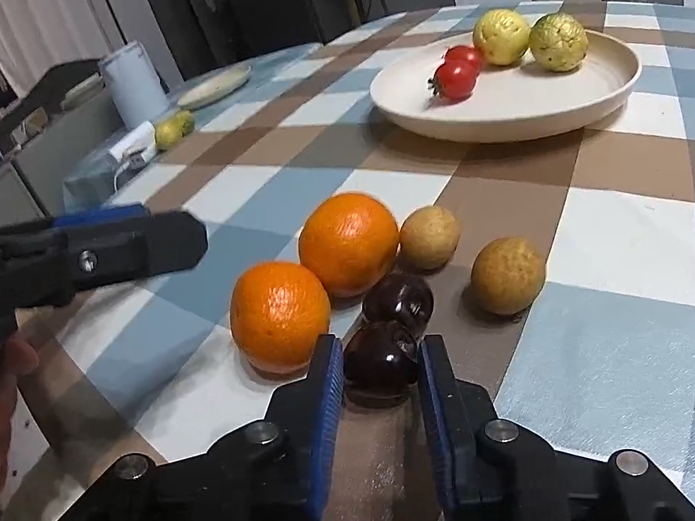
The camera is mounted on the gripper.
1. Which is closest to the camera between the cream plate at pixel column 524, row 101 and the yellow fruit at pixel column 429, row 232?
The yellow fruit
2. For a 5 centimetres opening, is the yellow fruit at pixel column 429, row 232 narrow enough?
Yes
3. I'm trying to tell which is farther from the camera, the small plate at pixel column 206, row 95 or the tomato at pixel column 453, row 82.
The small plate
